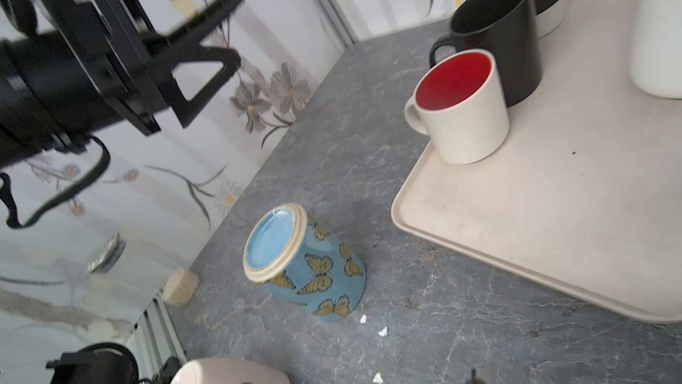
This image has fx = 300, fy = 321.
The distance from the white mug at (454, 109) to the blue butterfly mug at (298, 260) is 201 millimeters.
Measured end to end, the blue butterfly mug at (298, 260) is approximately 136 millimeters.
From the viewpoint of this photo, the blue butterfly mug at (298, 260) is 276 millimeters away.
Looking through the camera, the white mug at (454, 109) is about 290 millimeters away.
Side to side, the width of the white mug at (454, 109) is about 110 millimeters.
